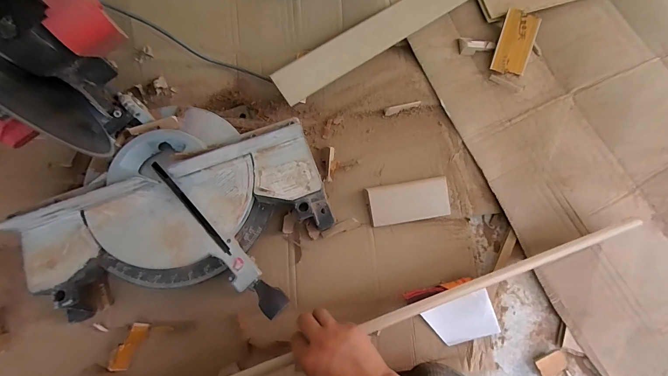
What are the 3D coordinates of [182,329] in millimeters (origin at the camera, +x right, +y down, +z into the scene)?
(-240, 225, 489)

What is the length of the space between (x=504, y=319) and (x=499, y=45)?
0.483 meters

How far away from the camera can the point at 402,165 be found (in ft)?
1.822

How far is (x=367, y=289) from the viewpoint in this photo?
51.2cm

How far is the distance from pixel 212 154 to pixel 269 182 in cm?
9.1

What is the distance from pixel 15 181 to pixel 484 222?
2.792 feet

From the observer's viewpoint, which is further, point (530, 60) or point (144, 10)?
point (530, 60)

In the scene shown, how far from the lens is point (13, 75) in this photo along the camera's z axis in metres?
0.284

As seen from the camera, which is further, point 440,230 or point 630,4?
point 630,4

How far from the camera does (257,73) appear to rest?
581 millimetres

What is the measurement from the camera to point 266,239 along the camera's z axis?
1.696 ft

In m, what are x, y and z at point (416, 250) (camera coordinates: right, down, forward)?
(0.141, 0.106, 0.526)

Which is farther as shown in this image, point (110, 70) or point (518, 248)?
point (518, 248)

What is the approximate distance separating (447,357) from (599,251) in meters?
0.309

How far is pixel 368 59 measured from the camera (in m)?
0.568

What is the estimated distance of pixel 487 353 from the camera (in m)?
0.489

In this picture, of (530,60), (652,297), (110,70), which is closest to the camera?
(110,70)

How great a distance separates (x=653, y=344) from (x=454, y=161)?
1.362ft

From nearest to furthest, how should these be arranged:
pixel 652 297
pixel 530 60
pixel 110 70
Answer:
pixel 110 70 → pixel 652 297 → pixel 530 60

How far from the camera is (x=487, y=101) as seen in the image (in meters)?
0.571

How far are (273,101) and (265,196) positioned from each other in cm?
20.7

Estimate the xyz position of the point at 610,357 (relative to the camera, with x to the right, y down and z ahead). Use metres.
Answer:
(0.431, 0.265, 0.480)

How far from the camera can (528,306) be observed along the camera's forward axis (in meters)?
0.515
